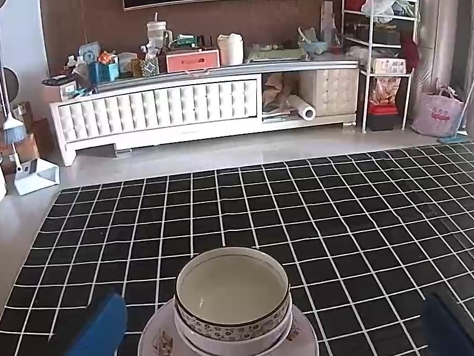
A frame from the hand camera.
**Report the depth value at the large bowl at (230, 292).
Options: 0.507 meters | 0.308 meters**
0.308 meters

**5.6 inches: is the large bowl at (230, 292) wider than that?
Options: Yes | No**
No

